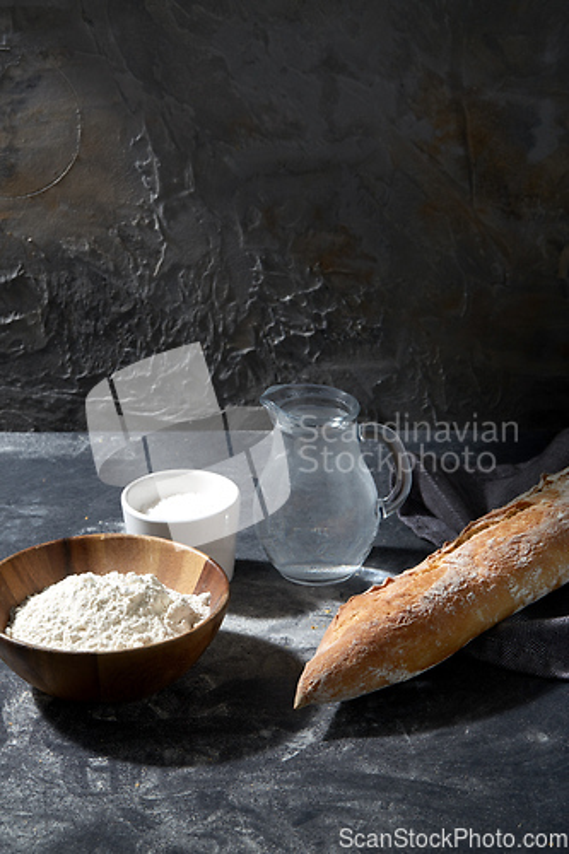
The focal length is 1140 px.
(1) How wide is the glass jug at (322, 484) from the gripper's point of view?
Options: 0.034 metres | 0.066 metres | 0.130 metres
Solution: 0.130 metres
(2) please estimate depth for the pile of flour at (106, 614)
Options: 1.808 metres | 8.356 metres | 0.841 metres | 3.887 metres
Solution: 0.841 metres
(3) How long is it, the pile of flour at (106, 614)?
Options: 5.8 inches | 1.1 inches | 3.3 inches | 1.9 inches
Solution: 5.8 inches
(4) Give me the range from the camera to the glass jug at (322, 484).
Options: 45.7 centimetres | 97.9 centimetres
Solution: 97.9 centimetres
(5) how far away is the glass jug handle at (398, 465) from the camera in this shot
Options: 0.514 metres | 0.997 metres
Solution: 0.997 metres
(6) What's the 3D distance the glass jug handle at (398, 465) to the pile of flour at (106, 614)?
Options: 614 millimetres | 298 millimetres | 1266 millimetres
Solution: 298 millimetres
